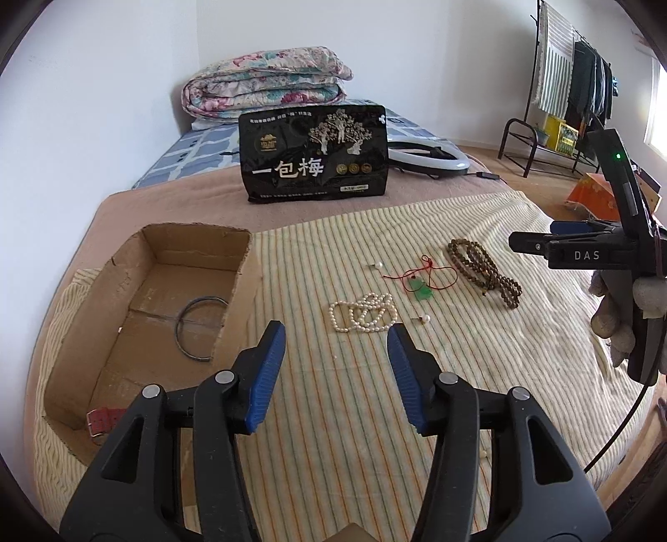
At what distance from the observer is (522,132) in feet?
4.885

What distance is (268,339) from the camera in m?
0.102

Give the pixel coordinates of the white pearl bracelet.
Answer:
(362, 319)

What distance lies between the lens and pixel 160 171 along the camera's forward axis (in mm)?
591

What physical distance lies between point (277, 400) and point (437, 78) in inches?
77.64

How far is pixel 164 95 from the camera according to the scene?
68.5cm

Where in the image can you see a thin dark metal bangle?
(200, 327)

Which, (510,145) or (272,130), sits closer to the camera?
(272,130)

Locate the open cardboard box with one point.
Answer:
[246,287]

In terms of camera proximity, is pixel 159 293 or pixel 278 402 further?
pixel 159 293

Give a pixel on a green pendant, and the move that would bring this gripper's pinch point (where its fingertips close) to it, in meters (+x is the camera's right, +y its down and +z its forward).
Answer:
[421,281], offset (0.099, -0.014, 0.150)

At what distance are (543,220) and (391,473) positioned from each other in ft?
1.668

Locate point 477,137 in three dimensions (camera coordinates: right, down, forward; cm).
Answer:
(118.7, -104.2, 170.4)

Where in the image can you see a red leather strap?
(104, 419)

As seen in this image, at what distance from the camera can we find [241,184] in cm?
45.7

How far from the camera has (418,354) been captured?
8.9 cm

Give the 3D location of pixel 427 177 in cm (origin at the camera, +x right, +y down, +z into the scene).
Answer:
(19.1, -17.6, 48.7)

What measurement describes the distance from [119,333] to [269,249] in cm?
21.9

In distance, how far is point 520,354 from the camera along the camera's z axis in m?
0.207

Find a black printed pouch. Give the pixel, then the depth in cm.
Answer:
[315, 154], 37.7 cm

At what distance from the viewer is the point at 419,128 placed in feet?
2.855

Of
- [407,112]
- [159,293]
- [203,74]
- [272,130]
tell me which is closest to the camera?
[159,293]

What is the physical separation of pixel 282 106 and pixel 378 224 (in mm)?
927
